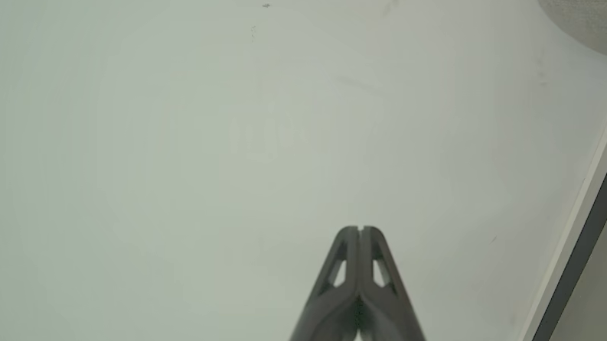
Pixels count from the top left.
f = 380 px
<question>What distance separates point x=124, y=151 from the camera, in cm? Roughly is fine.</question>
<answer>About 61 centimetres</answer>
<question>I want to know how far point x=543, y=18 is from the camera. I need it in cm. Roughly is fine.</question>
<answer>About 47 centimetres</answer>
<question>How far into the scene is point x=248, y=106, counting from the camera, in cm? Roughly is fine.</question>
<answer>About 56 centimetres</answer>
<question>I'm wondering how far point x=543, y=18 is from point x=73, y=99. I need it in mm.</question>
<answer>About 659 millimetres</answer>
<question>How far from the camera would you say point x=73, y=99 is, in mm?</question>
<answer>About 584 millimetres</answer>
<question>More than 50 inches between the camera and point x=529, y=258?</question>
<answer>No</answer>
